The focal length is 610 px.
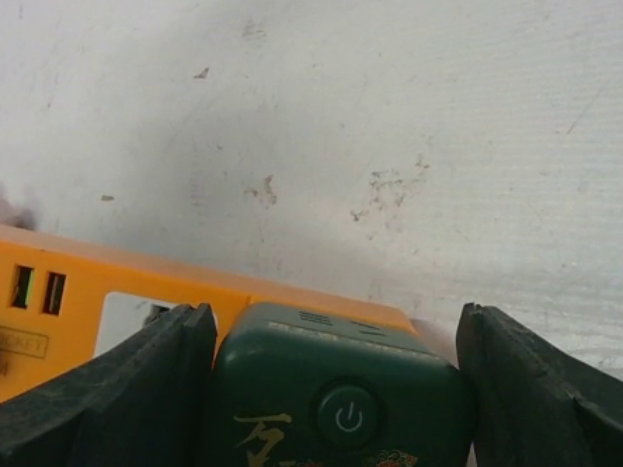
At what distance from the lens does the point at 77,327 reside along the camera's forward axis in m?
0.181

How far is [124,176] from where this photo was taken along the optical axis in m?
0.360

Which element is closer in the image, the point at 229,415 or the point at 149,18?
the point at 229,415

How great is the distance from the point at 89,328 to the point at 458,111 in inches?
6.03

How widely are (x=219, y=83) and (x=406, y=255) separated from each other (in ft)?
0.521

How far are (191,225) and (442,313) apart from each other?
0.486 feet

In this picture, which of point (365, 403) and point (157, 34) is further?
point (157, 34)

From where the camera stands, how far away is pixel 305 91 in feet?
0.948

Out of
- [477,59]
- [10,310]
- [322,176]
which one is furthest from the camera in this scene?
[322,176]

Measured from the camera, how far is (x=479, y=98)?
23.0 centimetres

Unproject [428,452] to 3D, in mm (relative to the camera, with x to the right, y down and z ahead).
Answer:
(23, 43, 118)

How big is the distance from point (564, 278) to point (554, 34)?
92 millimetres

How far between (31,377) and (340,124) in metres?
0.158

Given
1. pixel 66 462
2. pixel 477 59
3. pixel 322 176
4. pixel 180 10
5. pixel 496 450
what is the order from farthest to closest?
1. pixel 180 10
2. pixel 322 176
3. pixel 477 59
4. pixel 496 450
5. pixel 66 462

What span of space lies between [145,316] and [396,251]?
0.323ft

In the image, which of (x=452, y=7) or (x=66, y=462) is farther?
(x=452, y=7)

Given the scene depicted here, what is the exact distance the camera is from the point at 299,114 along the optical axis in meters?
0.287

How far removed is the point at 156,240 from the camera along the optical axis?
0.325 metres

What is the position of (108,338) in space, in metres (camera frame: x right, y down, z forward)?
(-0.059, 0.031, 0.180)

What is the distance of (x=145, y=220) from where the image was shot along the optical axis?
1.100 feet

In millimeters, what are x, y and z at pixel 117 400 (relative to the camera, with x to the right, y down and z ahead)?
(-28, 24, 89)

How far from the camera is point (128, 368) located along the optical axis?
101 mm

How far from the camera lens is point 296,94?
29.2 cm
